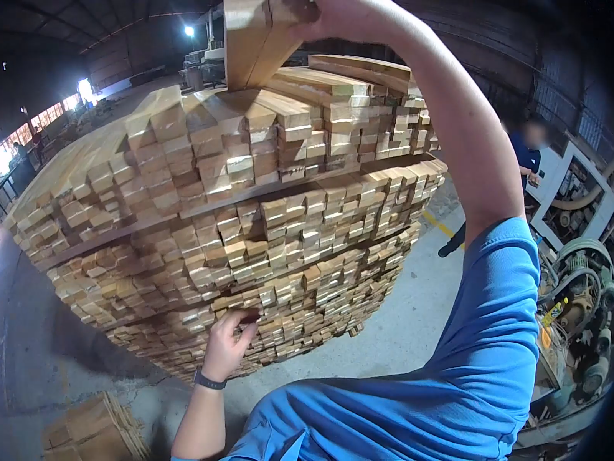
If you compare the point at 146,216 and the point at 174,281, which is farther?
the point at 174,281

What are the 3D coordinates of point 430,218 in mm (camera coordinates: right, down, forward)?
(1521, -160, 2614)

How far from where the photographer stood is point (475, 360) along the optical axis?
5.91 inches

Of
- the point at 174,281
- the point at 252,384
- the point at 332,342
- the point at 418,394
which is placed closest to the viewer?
the point at 418,394

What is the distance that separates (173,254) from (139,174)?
0.792 ft

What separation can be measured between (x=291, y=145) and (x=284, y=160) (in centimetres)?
3.4

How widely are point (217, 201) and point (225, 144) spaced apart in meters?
0.116

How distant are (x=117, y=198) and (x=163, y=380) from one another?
165.1 cm

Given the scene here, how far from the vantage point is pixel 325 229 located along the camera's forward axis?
2.119 ft

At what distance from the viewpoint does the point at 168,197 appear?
0.377 m

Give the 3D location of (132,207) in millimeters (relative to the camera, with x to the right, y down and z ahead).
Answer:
(-322, -48, 352)

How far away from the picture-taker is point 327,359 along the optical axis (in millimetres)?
1468

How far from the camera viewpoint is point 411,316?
1.732m

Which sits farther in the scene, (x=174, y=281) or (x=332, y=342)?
(x=332, y=342)

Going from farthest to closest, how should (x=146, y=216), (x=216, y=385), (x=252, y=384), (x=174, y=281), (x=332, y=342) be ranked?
1. (x=332, y=342)
2. (x=252, y=384)
3. (x=174, y=281)
4. (x=146, y=216)
5. (x=216, y=385)

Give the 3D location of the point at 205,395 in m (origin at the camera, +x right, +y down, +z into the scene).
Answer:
(-0.167, 0.285, 0.305)

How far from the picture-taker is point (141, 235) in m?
0.435

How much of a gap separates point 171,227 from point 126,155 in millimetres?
192

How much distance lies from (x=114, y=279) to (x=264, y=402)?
464 mm

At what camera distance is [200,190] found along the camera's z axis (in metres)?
0.403

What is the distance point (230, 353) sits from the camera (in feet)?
1.120

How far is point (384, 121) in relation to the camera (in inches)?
20.47
